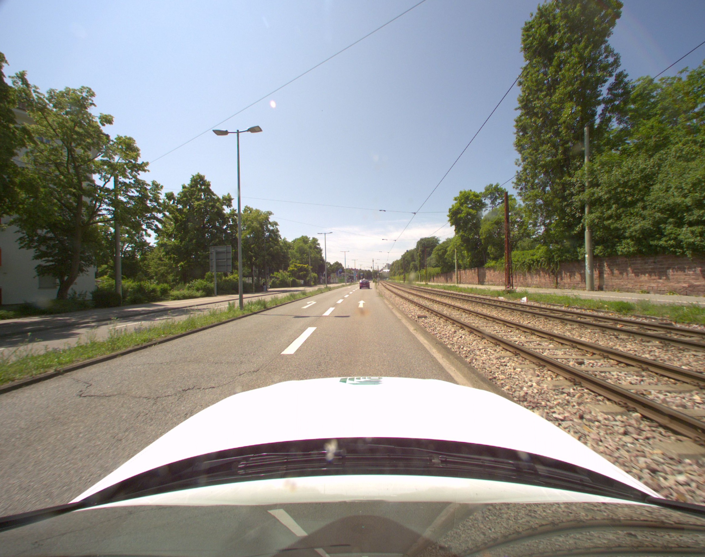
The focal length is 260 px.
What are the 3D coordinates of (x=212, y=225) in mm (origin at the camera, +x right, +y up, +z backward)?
(-22082, 7700, -40176)

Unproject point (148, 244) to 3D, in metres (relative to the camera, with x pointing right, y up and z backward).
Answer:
(-41.31, 6.42, -52.10)

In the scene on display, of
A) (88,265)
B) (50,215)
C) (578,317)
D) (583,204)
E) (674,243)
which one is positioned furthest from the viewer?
(88,265)

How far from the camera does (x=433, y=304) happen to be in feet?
48.1

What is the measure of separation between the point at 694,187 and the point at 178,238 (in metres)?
47.9

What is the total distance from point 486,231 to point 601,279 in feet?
43.9

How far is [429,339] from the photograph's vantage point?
6010 millimetres

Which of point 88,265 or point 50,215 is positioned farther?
point 88,265

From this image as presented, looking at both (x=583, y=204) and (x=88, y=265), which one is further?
(x=88, y=265)

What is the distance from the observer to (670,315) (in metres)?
7.65

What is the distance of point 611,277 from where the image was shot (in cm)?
1581

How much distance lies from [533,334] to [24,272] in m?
30.8

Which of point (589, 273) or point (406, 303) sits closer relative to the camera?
point (406, 303)

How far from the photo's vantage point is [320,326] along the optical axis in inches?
327

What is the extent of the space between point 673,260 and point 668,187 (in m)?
3.43

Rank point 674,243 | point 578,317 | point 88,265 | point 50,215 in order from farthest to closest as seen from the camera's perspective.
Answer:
point 88,265
point 50,215
point 674,243
point 578,317

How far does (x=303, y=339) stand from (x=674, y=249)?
679 inches

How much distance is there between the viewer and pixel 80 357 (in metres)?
4.81

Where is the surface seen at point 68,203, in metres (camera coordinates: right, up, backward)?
(-18.63, 4.68, -16.98)

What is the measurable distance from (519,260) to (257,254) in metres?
37.7

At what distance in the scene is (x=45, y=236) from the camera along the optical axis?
660 inches

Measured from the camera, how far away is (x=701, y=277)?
11.6 m

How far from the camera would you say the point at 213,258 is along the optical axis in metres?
30.2
